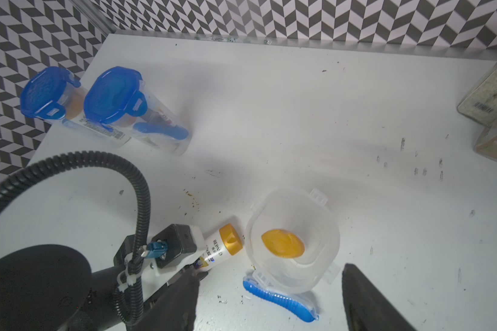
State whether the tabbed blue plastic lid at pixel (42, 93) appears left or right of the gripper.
Left.
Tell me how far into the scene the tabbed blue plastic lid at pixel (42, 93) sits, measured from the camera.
Maybe 313 millimeters.
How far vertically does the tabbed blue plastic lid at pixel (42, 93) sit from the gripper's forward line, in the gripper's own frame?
The tabbed blue plastic lid at pixel (42, 93) is 39 millimeters up.
